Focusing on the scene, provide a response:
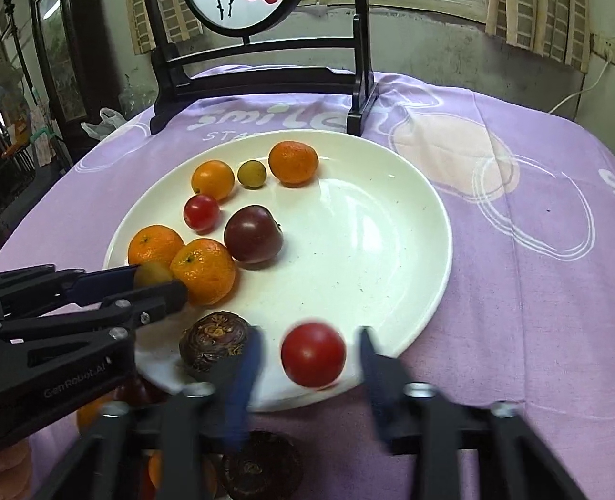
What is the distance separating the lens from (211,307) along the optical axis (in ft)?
0.61

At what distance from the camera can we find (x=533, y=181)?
0.24 meters

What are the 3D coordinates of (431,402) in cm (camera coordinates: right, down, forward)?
(3.3, 4.1, 6.6)

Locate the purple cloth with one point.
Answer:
(547, 317)

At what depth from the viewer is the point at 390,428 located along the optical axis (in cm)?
6.2

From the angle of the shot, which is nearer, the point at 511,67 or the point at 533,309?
the point at 533,309

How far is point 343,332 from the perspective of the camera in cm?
16.6

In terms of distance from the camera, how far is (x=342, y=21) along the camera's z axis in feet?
2.45

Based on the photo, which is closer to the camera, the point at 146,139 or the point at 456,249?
the point at 456,249

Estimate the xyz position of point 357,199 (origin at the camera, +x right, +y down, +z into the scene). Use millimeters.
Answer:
(41, -42, 240)

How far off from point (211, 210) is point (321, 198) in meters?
0.09

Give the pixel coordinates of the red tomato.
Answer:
[312, 354]

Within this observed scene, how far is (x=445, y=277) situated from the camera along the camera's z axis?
5.84 inches

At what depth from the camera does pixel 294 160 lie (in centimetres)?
24.2

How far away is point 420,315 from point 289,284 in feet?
0.29

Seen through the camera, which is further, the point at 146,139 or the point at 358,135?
the point at 146,139

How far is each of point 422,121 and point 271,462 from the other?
370 mm

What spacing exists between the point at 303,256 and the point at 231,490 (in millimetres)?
156

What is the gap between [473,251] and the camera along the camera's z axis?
200 millimetres
